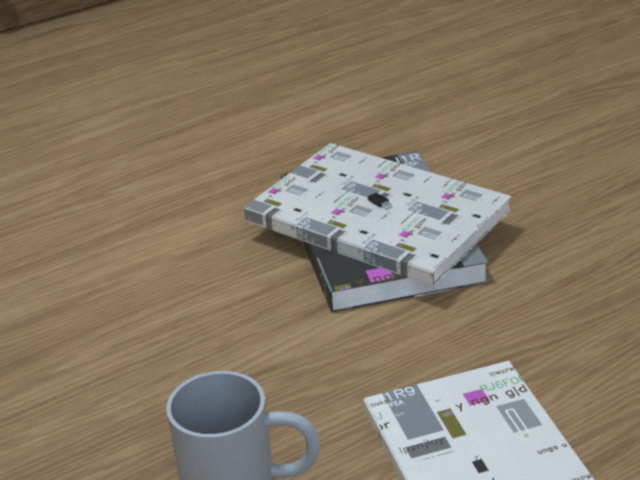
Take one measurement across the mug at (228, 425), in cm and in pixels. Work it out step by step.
Real span ≈ 10.2 cm
Edges: (169, 425), (312, 425)
Span in pixels = 312 - 169 = 143 px
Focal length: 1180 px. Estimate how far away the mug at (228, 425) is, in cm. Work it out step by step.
Depth = focal length * real span / span in pixels = 1180 * 10.2 / 143 = 84.2 cm
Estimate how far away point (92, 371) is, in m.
1.01
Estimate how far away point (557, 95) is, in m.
1.38
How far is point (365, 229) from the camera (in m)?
1.10
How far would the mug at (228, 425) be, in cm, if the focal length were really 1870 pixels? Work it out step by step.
Depth = focal length * real span / span in pixels = 1870 * 10.2 / 143 = 133.4 cm
